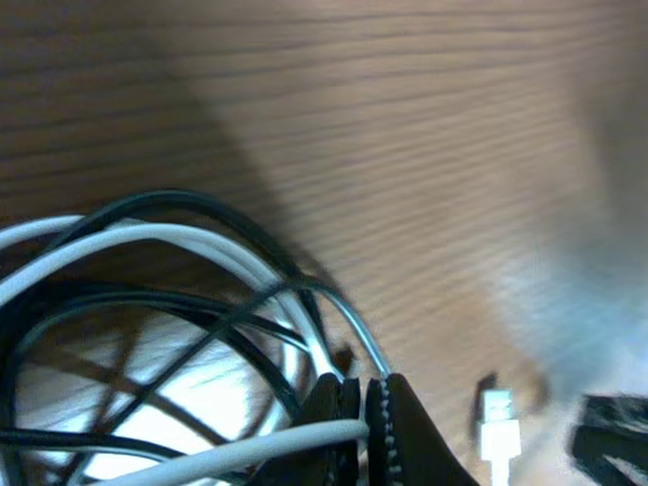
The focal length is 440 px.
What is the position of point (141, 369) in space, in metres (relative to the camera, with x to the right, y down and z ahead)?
(-0.043, 0.030, 0.107)

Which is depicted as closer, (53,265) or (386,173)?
(53,265)

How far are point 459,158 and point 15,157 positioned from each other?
0.394 ft

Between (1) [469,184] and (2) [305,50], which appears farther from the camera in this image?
(1) [469,184]

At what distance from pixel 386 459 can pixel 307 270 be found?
65 millimetres

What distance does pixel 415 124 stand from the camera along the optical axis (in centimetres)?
13.5

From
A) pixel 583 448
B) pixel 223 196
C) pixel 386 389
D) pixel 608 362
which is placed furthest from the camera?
pixel 608 362

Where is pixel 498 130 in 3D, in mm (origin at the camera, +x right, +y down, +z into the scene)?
(63, -41, 153)

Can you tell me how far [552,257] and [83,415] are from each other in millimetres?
174

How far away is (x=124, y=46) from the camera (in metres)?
0.096

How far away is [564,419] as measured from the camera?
0.206 meters

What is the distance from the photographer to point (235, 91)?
0.108 metres

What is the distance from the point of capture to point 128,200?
98 millimetres

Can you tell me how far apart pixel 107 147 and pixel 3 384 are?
2.03 inches

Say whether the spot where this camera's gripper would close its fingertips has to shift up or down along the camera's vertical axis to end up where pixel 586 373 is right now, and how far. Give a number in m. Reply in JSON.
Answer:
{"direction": "down", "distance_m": 0.032}

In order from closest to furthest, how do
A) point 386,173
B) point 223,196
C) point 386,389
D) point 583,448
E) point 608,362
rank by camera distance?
point 386,389 → point 223,196 → point 386,173 → point 583,448 → point 608,362

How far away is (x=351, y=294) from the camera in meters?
0.133

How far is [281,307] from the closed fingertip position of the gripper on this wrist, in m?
0.036

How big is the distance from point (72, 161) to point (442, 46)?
108mm

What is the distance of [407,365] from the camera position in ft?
0.487

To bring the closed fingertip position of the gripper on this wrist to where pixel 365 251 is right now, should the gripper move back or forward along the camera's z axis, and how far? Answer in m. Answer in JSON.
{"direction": "forward", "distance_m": 0.038}

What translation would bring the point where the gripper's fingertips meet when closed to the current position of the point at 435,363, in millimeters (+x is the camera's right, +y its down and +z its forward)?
(32, 10, 60)

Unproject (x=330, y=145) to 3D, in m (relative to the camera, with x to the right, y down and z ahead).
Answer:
(0.002, -0.027, 0.122)

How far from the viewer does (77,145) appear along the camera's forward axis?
0.310 feet

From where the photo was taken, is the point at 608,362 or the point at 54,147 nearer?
the point at 54,147

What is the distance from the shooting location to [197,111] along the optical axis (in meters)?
0.104
